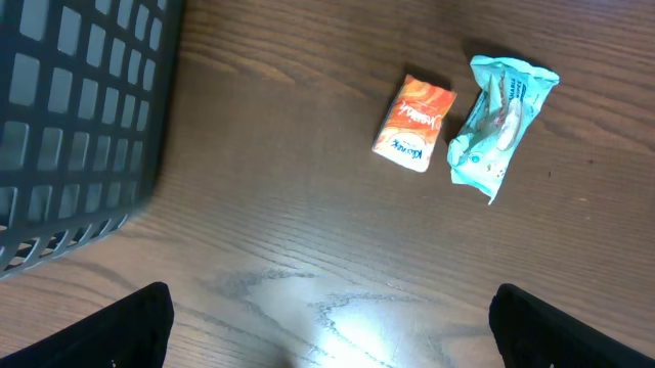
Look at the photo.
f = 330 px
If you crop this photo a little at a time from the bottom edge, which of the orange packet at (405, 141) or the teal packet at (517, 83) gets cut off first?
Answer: The orange packet
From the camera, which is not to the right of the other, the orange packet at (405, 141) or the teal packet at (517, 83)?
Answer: The orange packet
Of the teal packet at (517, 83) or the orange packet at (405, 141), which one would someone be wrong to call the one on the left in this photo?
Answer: The teal packet
